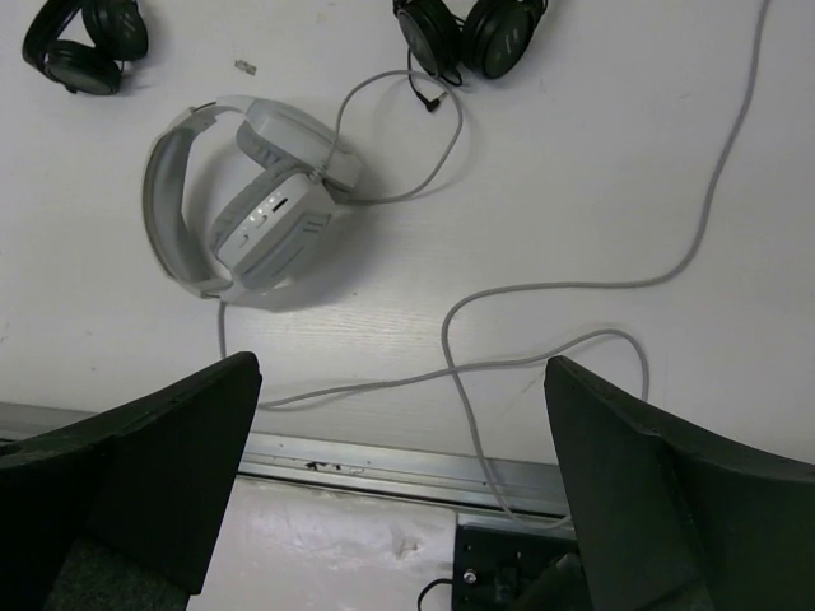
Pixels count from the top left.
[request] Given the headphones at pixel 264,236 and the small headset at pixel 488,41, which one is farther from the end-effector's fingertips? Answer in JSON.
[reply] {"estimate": "small headset"}
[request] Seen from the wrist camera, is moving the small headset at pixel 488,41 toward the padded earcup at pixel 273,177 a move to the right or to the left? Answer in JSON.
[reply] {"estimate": "left"}
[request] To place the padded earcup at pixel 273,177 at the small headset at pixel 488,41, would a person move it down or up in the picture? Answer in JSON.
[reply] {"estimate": "up"}
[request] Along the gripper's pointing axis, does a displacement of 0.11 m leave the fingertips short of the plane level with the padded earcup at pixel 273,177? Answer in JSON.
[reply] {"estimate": true}
